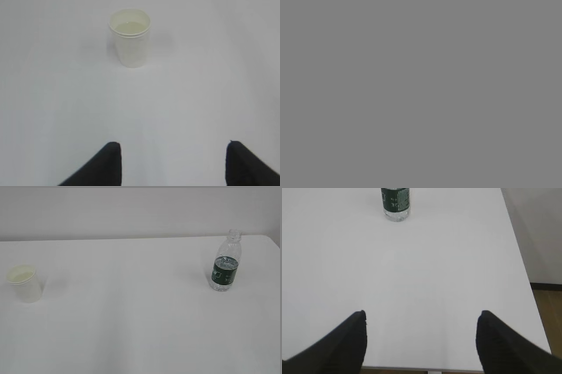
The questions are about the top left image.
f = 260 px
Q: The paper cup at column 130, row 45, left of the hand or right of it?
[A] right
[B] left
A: B
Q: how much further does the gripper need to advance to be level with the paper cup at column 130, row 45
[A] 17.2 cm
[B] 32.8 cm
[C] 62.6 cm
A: B
